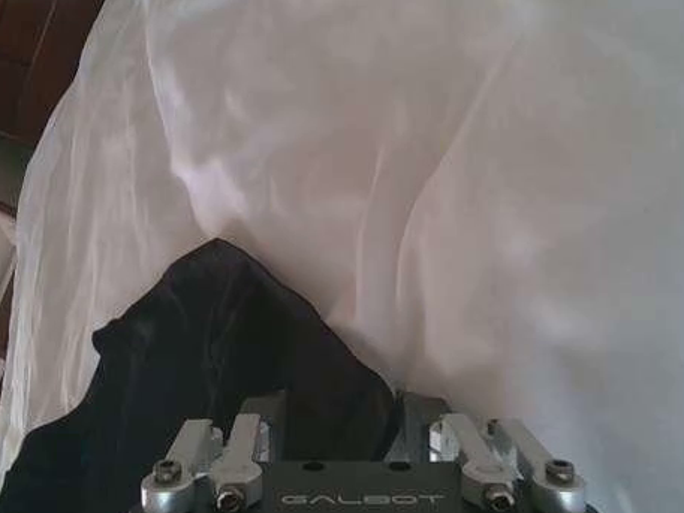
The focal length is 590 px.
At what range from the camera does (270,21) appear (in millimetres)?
416

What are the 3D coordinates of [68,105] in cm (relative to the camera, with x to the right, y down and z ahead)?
(-58.6, -32.4, 123.4)

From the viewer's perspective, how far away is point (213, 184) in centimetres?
41.2

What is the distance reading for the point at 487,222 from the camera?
20.1 cm

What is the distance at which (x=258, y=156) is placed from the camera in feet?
1.206

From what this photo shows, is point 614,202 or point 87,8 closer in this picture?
point 614,202

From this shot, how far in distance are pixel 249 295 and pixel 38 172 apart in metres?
1.143

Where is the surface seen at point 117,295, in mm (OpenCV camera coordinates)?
(-203, 35, 521)

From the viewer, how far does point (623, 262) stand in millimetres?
156

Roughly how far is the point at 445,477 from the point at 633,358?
59 millimetres

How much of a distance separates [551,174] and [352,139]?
13.2cm

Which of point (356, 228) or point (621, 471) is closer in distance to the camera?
point (621, 471)

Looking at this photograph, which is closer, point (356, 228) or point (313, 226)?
point (356, 228)

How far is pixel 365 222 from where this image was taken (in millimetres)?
262

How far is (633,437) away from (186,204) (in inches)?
14.90

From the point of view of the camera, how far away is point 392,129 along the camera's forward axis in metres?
0.270

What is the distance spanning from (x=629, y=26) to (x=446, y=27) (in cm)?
10.4

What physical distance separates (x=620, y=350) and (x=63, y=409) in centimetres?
56.4

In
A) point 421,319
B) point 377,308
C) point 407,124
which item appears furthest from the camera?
point 407,124

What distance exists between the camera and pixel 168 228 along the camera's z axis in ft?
1.557

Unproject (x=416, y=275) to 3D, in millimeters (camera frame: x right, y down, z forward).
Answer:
(28, 8, 224)

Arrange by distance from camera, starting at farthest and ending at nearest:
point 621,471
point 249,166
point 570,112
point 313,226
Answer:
point 249,166 > point 313,226 > point 570,112 > point 621,471

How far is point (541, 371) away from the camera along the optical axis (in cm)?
17.0
